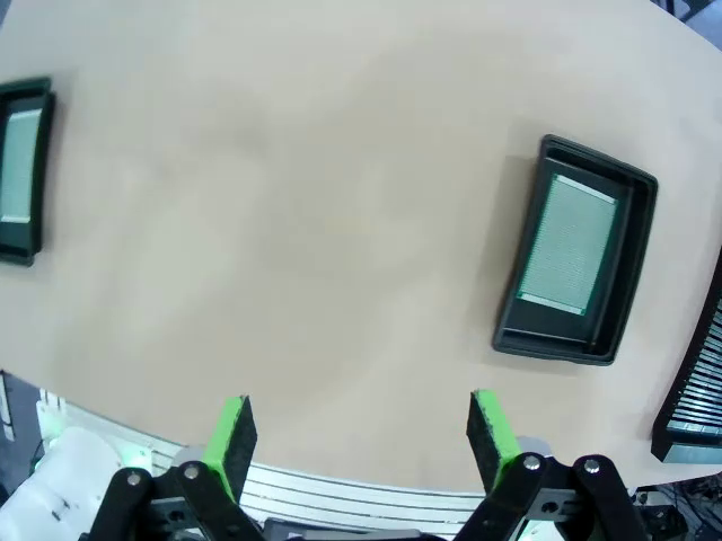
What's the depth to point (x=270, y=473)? Its depth is about 546 millimeters.
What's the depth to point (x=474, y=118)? Its depth is about 328 millimeters.
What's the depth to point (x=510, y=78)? Its depth is about 321 millimeters.
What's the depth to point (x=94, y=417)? Its depth is about 512 millimeters.
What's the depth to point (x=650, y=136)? Its depth is about 331 millimeters.
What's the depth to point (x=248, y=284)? Its depth is about 350 millimeters.
